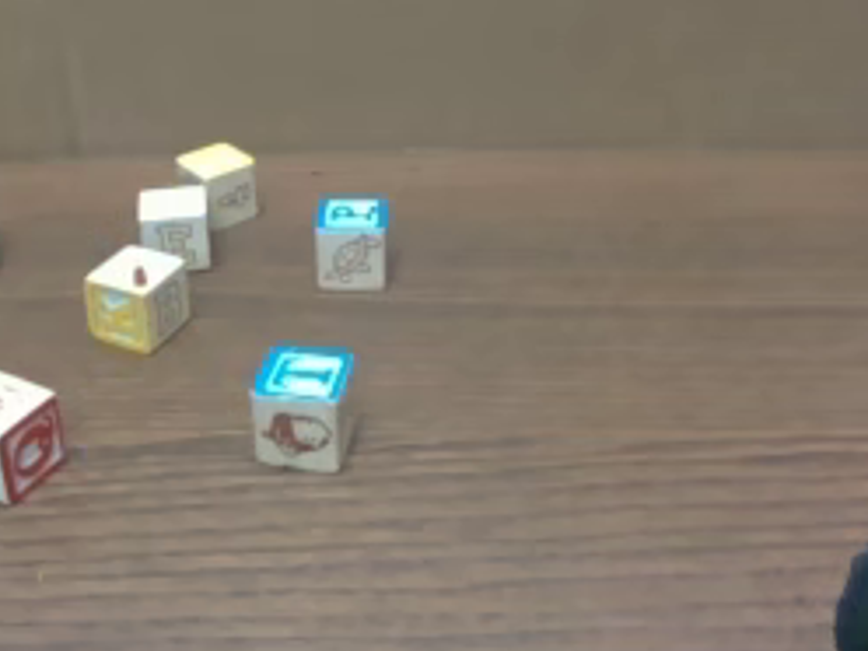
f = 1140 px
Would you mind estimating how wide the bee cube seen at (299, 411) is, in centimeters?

3.3cm

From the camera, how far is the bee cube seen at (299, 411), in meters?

0.384m

